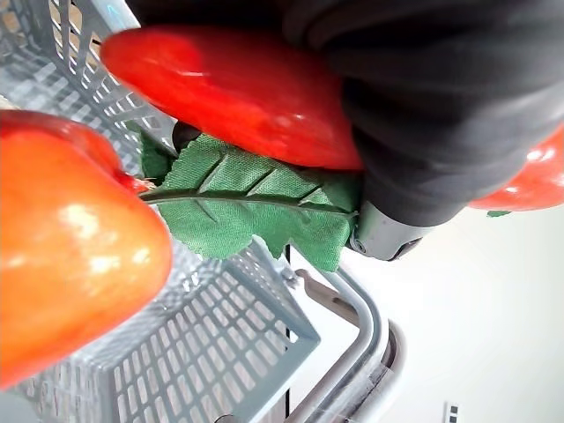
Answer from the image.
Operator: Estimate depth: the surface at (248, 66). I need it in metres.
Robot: 0.079 metres
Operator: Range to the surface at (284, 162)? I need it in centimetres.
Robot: 8.7 centimetres
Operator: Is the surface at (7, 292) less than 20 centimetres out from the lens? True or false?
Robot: True
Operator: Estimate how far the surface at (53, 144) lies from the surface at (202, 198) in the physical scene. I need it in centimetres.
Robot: 4.3 centimetres
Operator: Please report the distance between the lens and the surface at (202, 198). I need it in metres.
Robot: 0.095 metres
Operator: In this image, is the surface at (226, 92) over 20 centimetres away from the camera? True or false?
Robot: False
